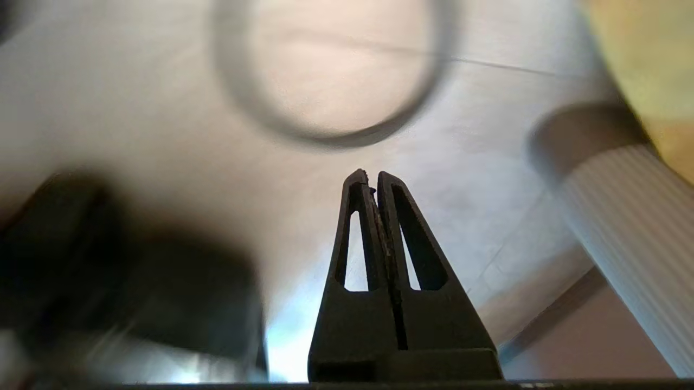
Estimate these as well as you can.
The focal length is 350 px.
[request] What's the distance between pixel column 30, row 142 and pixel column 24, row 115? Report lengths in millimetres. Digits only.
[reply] 41
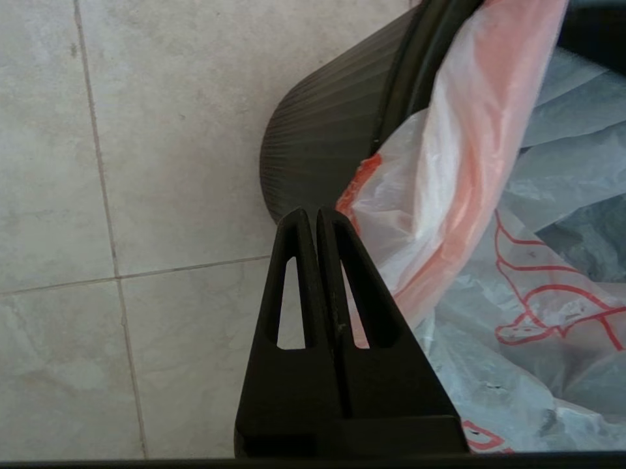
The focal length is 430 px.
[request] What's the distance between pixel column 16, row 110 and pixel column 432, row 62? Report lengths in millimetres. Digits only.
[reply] 334
